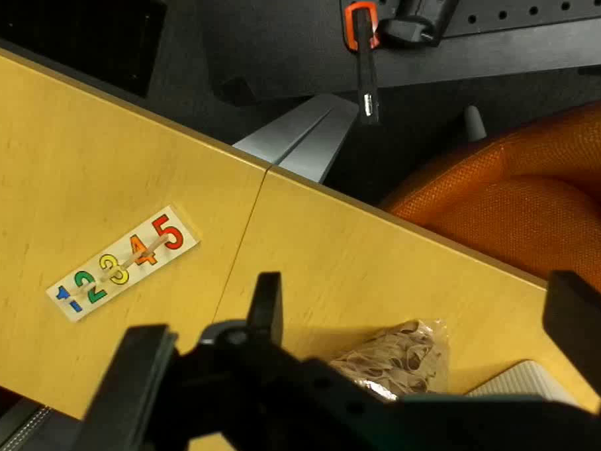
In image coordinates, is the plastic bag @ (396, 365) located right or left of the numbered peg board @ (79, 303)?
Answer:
right
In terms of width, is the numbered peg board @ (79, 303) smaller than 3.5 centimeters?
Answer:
No
